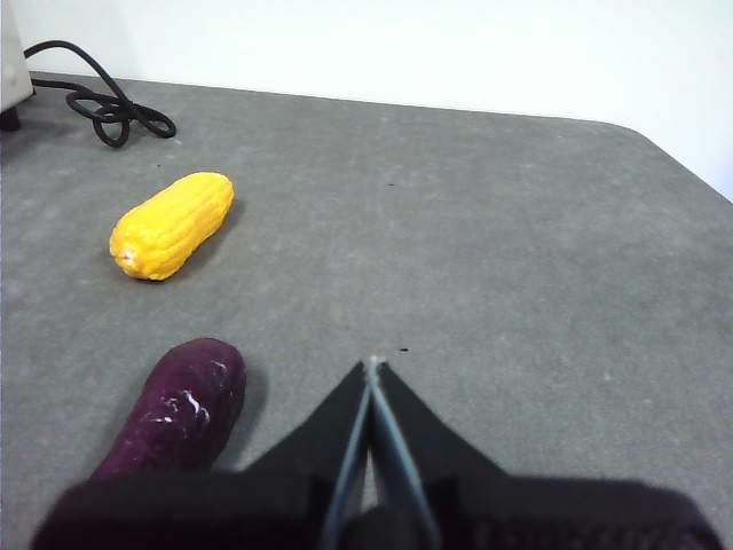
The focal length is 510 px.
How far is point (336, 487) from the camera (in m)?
0.077
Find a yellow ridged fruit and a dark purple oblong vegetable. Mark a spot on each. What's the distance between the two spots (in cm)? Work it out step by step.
Yellow ridged fruit: pixel (154, 240), depth: about 32.4 cm
Dark purple oblong vegetable: pixel (181, 418), depth: about 20.8 cm
Difference in the image plane: about 10.0 cm
Depth difference = 32.4 - 20.8 = 11.6 cm
Straight-line distance = sqrt(difference in the image plane^2 + depth difference^2) = sqrt(10.0^2 + 11.6^2) = 15.3 cm
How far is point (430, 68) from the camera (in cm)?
71.6
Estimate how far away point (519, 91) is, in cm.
73.6
